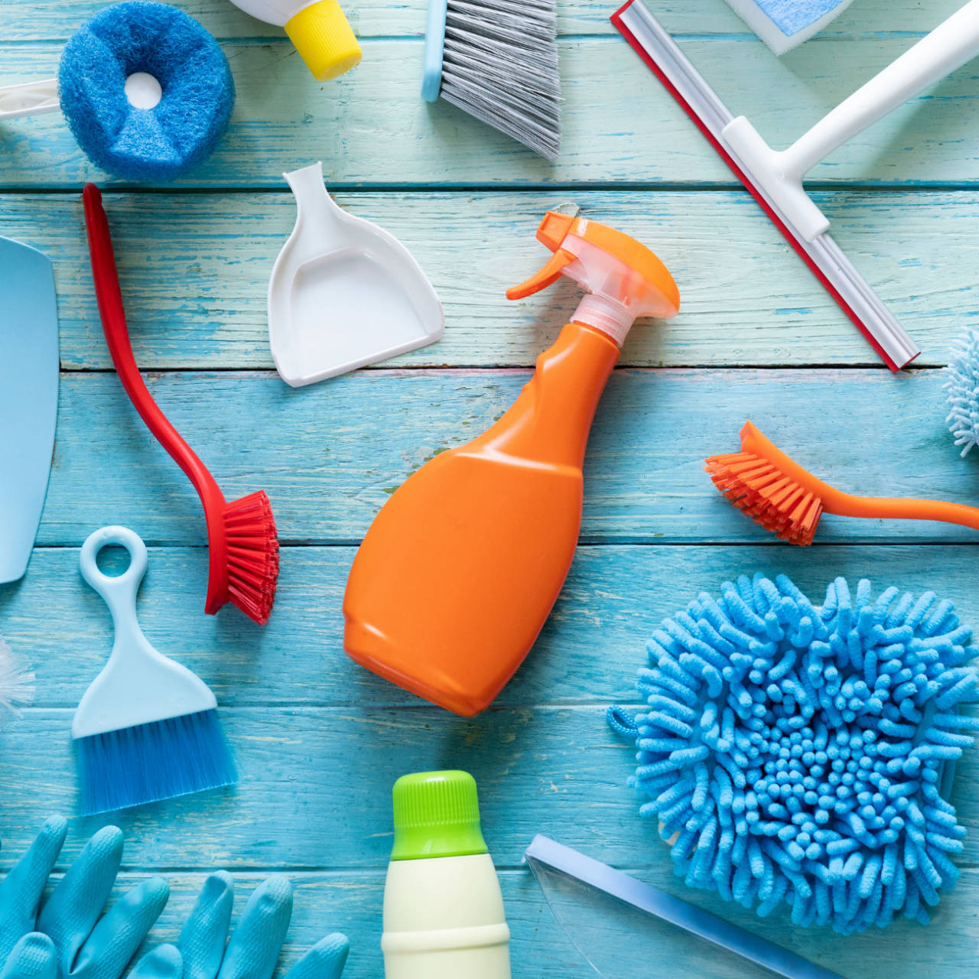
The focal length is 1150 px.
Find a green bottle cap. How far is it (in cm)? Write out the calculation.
Pixel: (435, 816)
Edge pixels: (393, 821), (478, 811)
Size in the image = sqrt((478 - 393)^2 + (821 - 811)^2) = 86 px
Actual size ≈ 4.4 cm
Depth = focal length * actual size / size in the image = 1150 * 4.4 / 86 = 58.8 cm
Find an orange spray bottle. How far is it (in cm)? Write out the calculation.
Pixel: (502, 498)
Edge pixels: (404, 687), (629, 238)
Size in the image = sqrt((629 - 404)^2 + (687 - 238)^2) = 502 px
Actual size ≈ 26.5 cm
Depth = focal length * actual size / size in the image = 1150 * 26.5 / 502 = 60.7 cm
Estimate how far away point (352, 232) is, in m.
0.648
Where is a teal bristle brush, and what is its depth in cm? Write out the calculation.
Pixel: (141, 707)
Edge pixels: (106, 527), (159, 797)
Size in the image = sqrt((159 - 106)^2 + (797 - 527)^2) = 275 px
Actual size ≈ 15.1 cm
Depth = focal length * actual size / size in the image = 1150 * 15.1 / 275 = 63.1 cm
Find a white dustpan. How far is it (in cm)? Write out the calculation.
Pixel: (343, 292)
Edge pixels: (302, 169), (369, 362)
Size in the image = sqrt((369 - 302)^2 + (362 - 169)^2) = 204 px
Actual size ≈ 11.6 cm
Depth = focal length * actual size / size in the image = 1150 * 11.6 / 204 = 65.4 cm
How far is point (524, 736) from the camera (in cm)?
63.9
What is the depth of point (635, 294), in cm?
61.0
